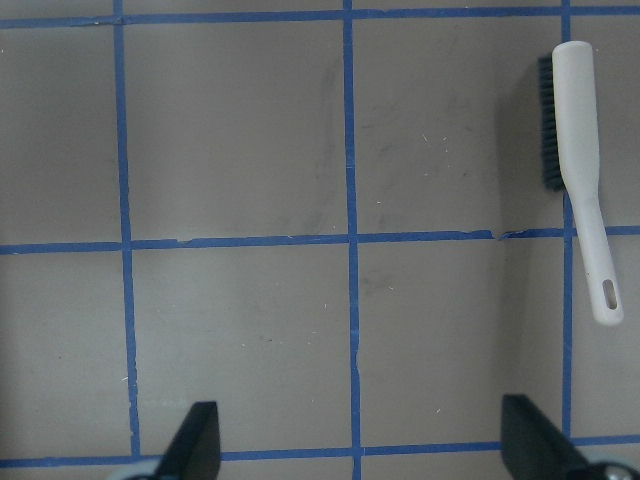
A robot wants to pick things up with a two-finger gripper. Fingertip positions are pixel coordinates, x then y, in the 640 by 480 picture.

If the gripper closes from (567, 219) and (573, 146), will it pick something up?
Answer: No

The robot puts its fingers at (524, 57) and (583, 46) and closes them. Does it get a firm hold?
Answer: No

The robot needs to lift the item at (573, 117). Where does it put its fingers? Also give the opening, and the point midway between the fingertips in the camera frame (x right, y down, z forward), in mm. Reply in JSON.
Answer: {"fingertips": [[540, 179], [600, 171]], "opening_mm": 63, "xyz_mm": [258, -68, 479]}

